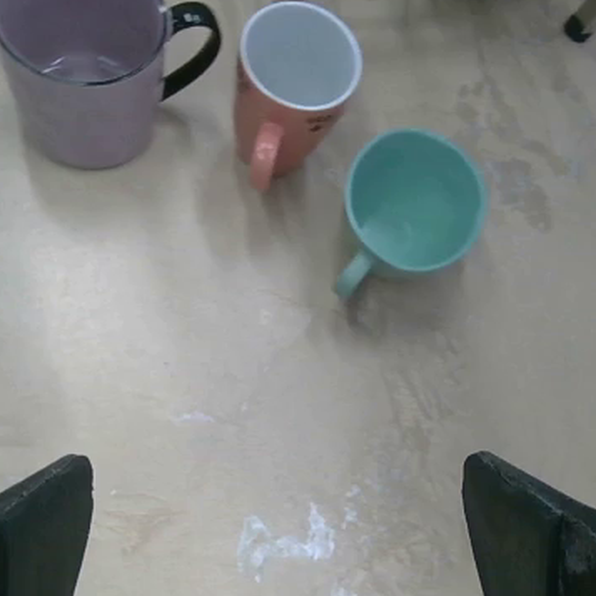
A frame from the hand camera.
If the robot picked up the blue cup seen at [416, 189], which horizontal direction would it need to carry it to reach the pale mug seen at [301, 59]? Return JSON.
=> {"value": "left"}
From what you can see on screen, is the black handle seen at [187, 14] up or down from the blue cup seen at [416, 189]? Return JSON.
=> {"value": "up"}
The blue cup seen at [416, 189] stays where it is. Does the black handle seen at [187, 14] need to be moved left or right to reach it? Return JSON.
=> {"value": "right"}
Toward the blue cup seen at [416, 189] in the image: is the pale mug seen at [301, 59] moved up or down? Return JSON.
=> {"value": "down"}
